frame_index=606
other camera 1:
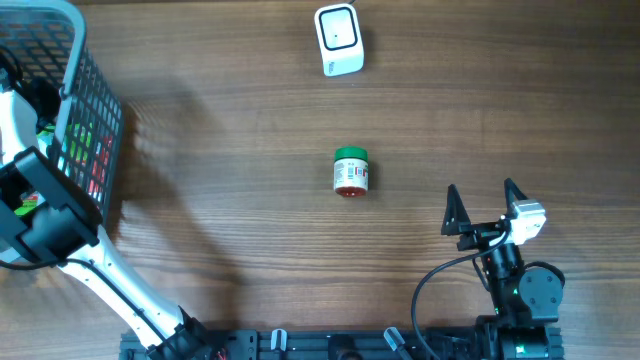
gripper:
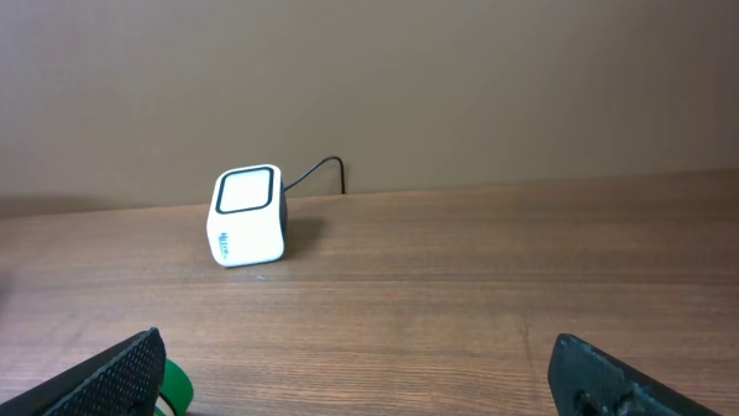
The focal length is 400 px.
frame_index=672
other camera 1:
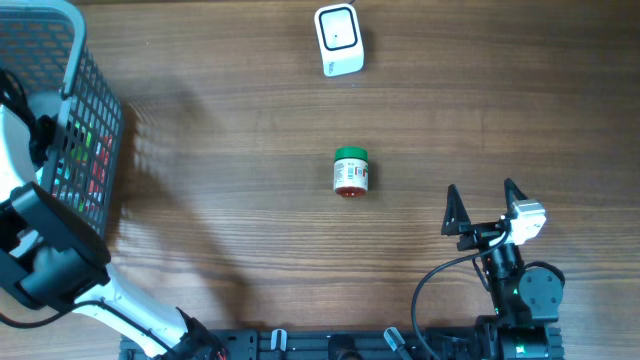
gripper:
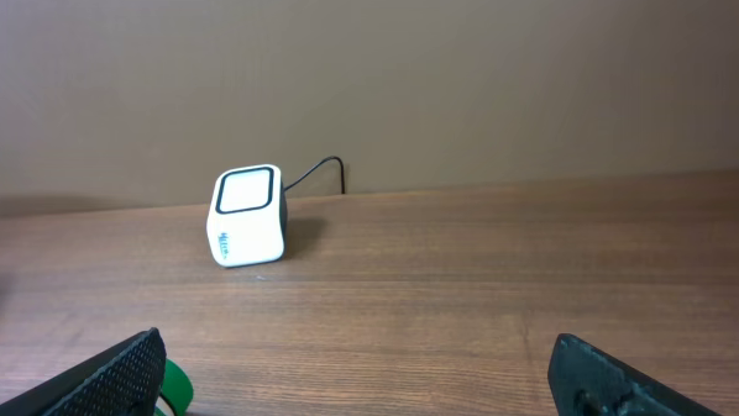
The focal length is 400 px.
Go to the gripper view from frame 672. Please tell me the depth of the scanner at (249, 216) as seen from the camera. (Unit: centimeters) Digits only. 47.0
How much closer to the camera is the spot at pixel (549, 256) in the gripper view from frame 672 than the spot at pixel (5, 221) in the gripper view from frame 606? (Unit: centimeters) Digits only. 30.5
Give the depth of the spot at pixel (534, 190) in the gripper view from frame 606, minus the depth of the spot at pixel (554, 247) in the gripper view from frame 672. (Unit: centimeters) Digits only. 12.5
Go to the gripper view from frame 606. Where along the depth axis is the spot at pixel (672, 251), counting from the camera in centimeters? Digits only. 41.4
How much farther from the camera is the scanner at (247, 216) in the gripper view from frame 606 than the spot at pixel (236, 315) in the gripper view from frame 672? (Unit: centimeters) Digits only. 6.6
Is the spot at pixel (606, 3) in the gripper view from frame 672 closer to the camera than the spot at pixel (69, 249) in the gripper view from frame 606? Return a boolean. true
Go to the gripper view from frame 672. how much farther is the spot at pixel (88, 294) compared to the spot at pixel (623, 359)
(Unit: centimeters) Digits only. 16.7
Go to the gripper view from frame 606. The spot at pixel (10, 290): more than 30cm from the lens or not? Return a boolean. true
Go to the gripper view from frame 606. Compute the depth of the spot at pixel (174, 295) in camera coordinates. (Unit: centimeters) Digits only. 44.9
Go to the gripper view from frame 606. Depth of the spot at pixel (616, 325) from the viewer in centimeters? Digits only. 33.5
